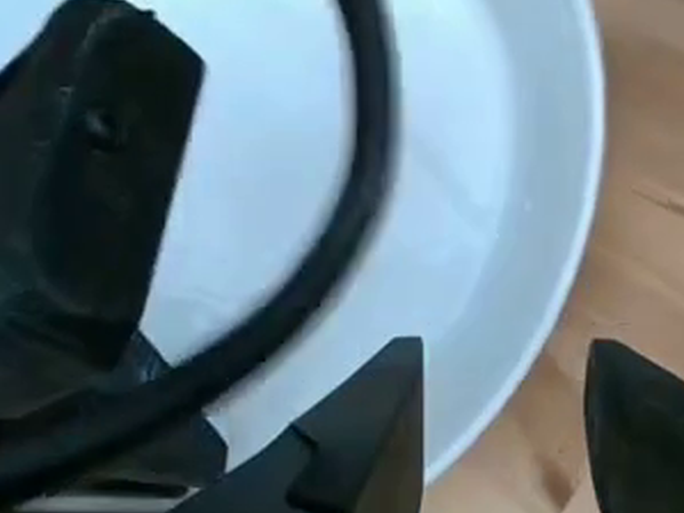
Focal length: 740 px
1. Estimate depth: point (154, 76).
10.4 cm
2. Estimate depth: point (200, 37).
25.4 cm
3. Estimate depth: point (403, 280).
20.6 cm
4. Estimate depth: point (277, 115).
23.5 cm
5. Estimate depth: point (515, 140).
19.8 cm
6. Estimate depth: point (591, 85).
17.3 cm
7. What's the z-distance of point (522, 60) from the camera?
20.0 cm
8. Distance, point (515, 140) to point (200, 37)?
11.7 cm
